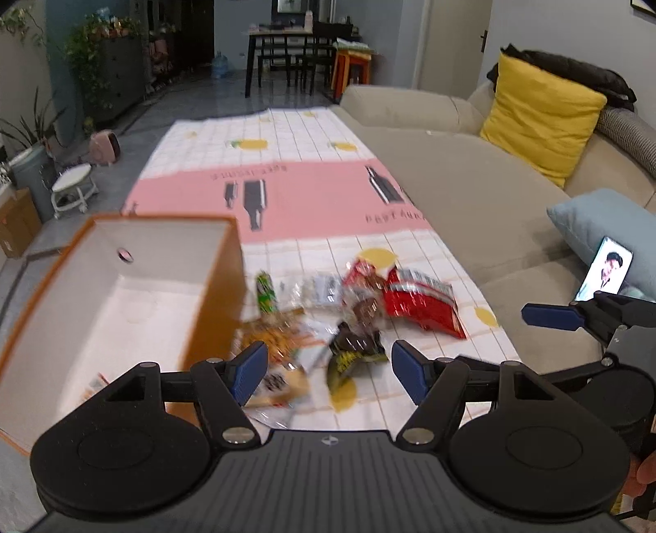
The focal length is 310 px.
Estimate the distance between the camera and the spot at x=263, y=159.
~0.658 metres.
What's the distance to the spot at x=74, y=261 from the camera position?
~0.268 metres.
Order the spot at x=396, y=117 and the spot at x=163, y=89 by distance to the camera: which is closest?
The spot at x=396, y=117.
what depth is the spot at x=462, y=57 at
~1.985 metres.
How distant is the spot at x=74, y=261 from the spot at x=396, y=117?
~1.033 metres.
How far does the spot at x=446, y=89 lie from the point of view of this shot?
~2.208 metres.
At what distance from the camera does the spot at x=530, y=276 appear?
~0.458 metres.
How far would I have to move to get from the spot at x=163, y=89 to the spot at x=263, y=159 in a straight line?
~4.059 metres.
